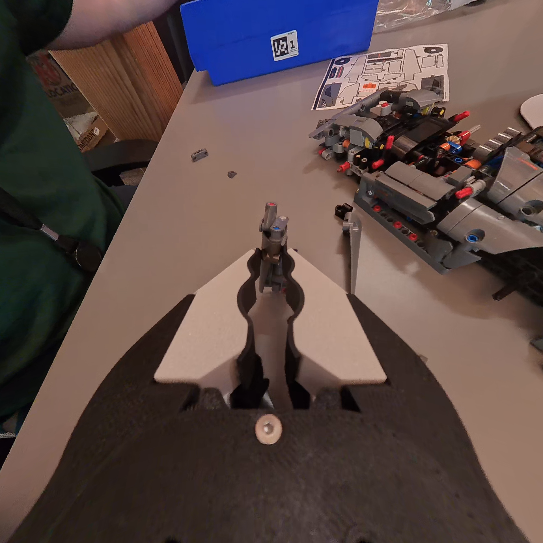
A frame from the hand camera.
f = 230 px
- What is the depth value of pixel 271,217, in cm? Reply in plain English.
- That's 13.2 centimetres.
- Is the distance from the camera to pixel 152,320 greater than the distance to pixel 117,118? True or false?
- False
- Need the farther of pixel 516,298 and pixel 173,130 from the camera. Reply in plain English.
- I think pixel 173,130.
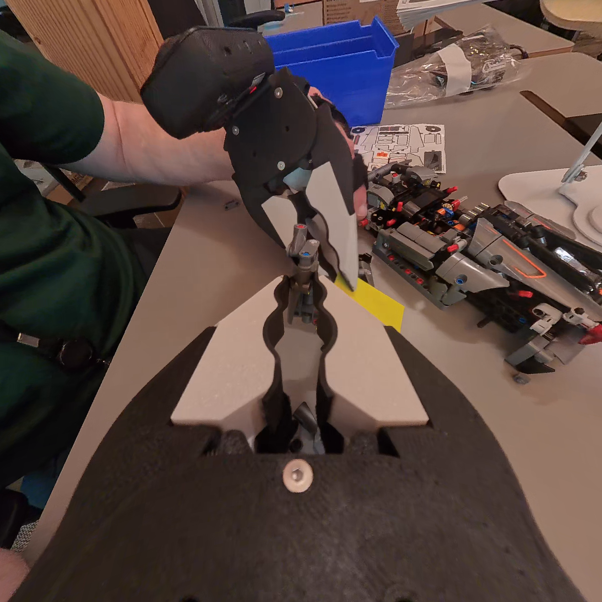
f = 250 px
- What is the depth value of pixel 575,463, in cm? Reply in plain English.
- That's 16.6 centimetres.
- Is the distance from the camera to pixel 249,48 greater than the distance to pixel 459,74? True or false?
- False
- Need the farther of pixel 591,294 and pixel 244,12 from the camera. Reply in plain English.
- I think pixel 244,12.
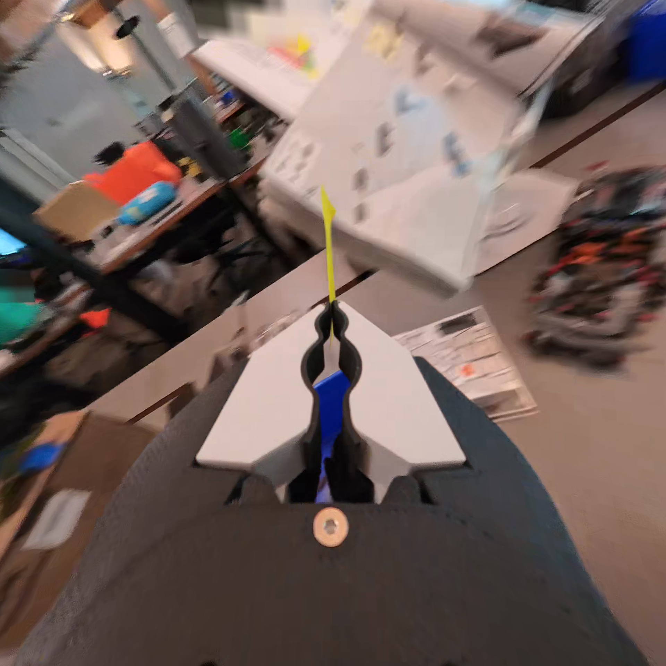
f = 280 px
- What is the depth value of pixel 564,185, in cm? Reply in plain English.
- That's 45.2 centimetres.
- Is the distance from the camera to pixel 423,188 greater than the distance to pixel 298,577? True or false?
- True
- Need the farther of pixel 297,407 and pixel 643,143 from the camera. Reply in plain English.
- I think pixel 643,143.
